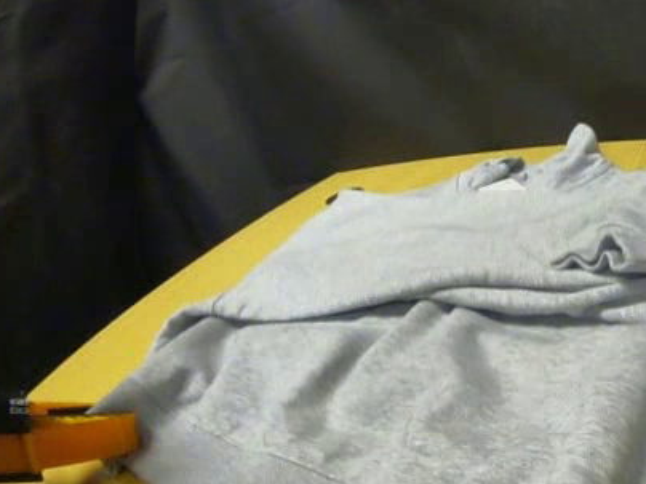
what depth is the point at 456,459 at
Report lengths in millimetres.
197
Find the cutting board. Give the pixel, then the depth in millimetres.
no cutting board visible
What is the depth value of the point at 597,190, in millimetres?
384
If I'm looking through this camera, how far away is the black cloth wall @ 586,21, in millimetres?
522
